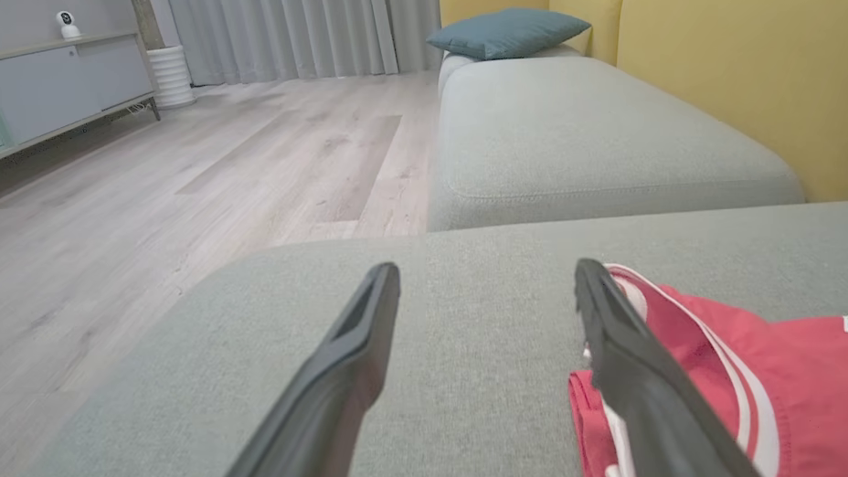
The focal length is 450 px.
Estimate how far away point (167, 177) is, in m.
1.738
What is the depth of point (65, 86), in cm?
194.1
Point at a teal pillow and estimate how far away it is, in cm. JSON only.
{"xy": [514, 32], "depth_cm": 161.4}
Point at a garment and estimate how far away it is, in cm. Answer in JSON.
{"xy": [843, 400], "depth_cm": 19.5}
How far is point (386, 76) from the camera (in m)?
3.503
